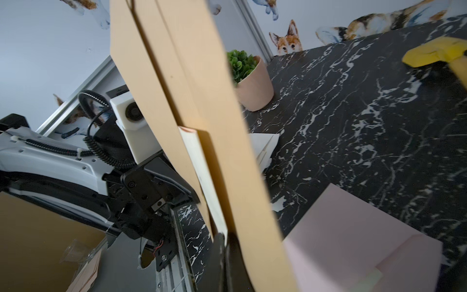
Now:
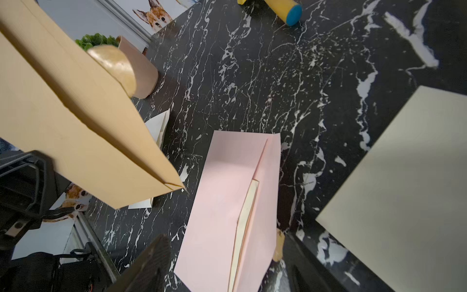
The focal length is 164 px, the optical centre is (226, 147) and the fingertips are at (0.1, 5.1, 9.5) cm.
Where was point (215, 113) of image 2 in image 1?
[336, 165]
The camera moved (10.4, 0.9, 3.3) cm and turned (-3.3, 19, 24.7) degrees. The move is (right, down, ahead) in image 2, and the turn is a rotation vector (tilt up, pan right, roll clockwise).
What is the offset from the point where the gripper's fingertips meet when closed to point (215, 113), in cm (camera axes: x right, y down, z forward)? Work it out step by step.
In image 1: (336, 165)
Lens distortion: small
Without the rotation = (336, 165) rotated by (3.3, -19, -24.7) degrees = (267, 123)
Shift in x = 267 − 215 = 52 px
Pixels from centre = 267 − 226 = 41 px
Depth = (focal length × move right − pixels from centre × move ahead) / shift = (164 × 10.4 − 41 × 3.3) / 52 = (1705.6 − 135.3) / 52 = 1570.3 / 52 = 30.2 cm
Right of the camera ≈ -2.1 cm
Down from the camera ≈ -6.0 cm
Offset = (right, down, depth) − fingertips = (-2.1, -6.0, 30.2) − (0.1, 5.1, 9.5) = (-2.2, -11.1, 20.7) cm
Between the fingers? no
